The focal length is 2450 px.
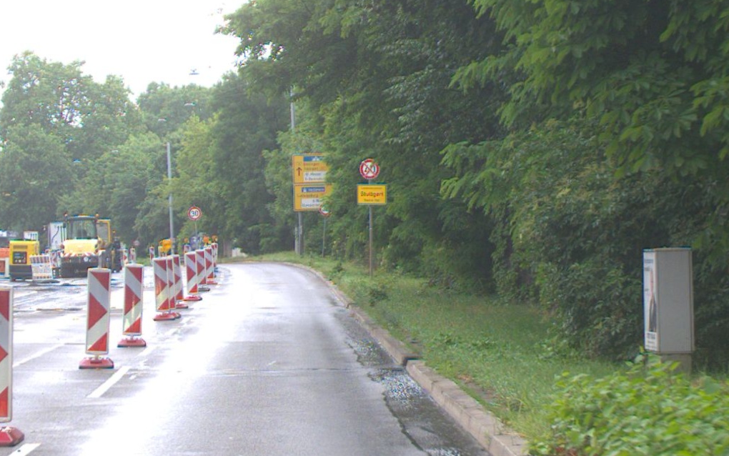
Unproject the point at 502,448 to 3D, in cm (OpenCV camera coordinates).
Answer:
(104, 164, 1833)

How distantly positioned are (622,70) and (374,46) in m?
31.1

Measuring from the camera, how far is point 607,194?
27.3 metres

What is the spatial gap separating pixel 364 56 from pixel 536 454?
37.2 metres

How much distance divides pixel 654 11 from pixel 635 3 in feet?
0.65

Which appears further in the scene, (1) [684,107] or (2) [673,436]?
(1) [684,107]

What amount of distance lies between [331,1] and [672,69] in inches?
1237

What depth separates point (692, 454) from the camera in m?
12.4

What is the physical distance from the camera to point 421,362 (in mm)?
30078

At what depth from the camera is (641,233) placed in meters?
27.4

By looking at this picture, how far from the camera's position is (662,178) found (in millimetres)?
26755

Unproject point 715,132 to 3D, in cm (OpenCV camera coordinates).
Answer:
(313, -84, 2191)

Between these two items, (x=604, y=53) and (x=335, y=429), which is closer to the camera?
(x=335, y=429)

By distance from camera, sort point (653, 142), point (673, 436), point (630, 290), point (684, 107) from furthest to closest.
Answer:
point (630, 290)
point (653, 142)
point (684, 107)
point (673, 436)

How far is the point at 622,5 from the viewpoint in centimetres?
2241

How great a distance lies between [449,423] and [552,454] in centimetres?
432

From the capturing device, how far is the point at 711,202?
27.3 metres

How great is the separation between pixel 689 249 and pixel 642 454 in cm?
1221

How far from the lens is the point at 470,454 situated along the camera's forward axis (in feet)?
58.2

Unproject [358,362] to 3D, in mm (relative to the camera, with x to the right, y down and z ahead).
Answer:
(-74, 1641, 30059)

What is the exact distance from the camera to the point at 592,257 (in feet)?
92.6

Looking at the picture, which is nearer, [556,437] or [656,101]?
[556,437]

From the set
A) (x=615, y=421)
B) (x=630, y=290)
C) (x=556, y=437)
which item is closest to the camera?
(x=615, y=421)
